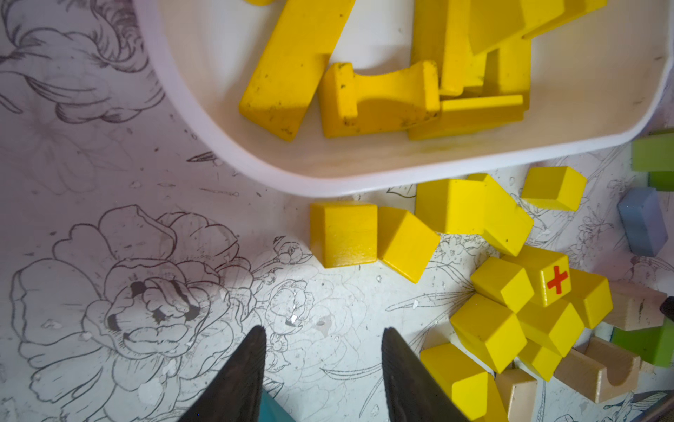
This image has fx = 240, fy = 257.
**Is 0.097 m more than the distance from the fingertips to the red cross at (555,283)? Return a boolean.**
False

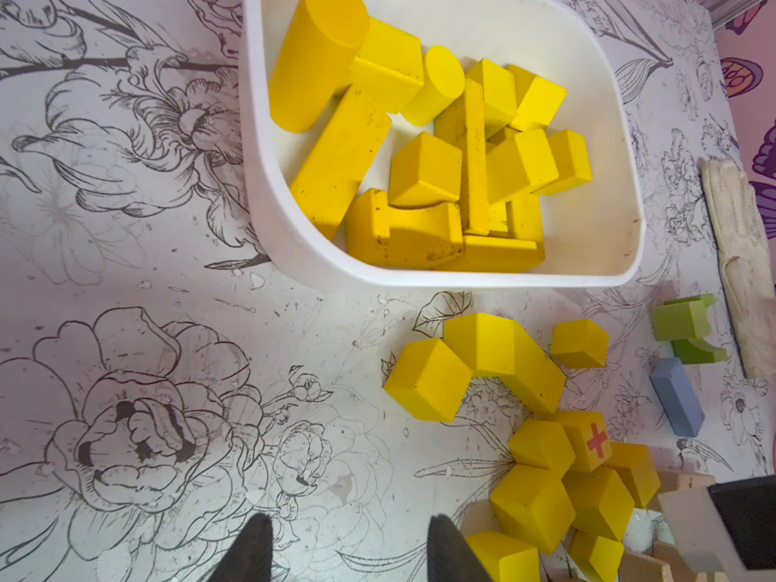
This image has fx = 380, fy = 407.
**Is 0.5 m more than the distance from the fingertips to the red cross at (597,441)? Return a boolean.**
True

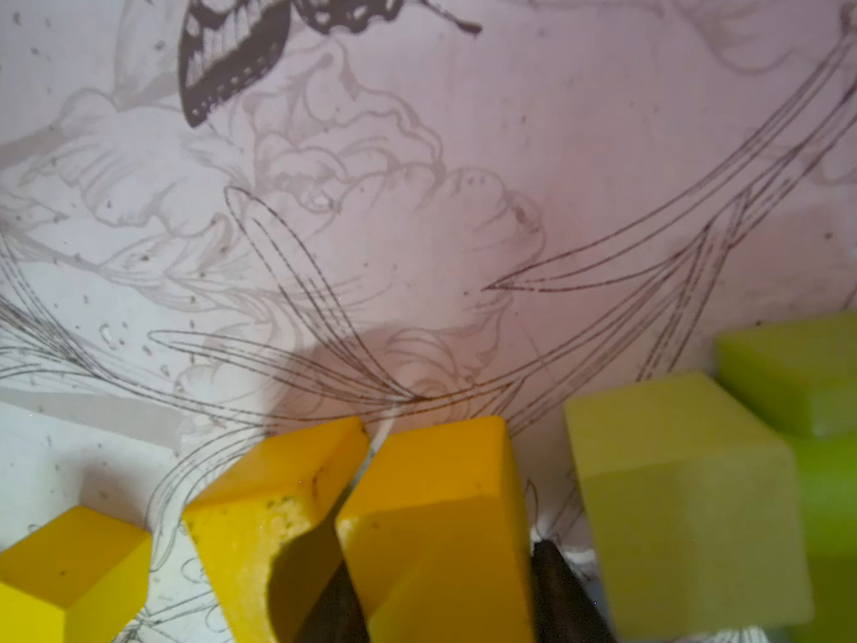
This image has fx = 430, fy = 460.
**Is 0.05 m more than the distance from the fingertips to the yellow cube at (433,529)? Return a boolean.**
True

